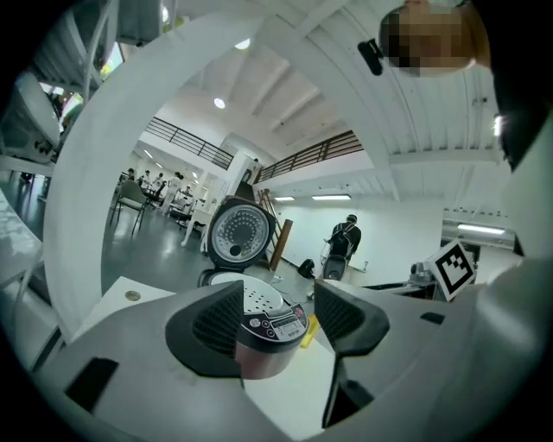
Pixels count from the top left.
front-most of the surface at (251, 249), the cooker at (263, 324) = cooker at (263, 324)
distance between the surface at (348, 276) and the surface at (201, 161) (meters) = 6.36
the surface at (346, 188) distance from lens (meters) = 3.19
